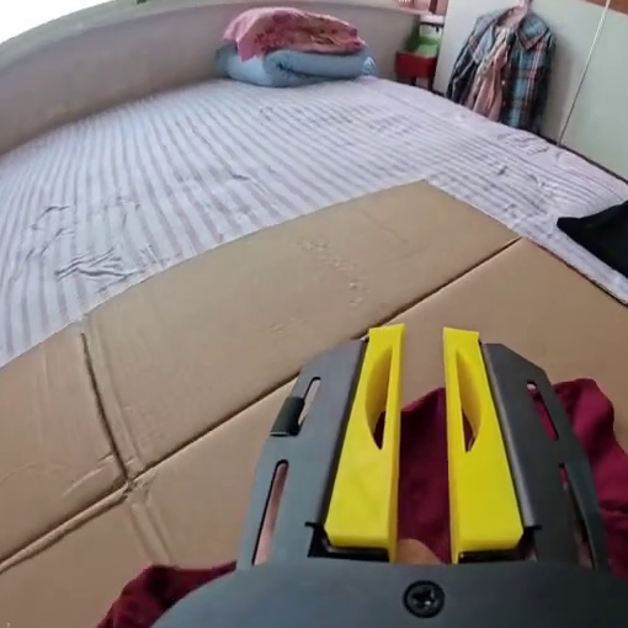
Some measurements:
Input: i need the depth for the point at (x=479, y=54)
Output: 1.63 m
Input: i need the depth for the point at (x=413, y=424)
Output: 0.35 m
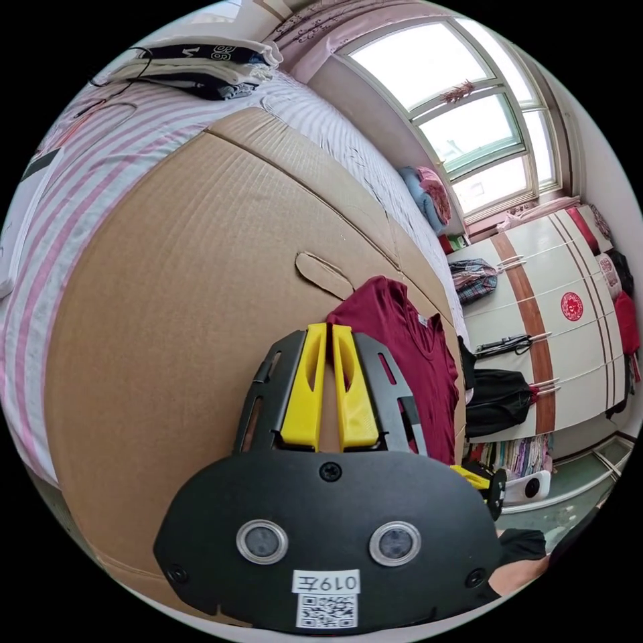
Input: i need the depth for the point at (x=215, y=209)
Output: 0.17 m
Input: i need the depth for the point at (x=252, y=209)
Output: 0.21 m
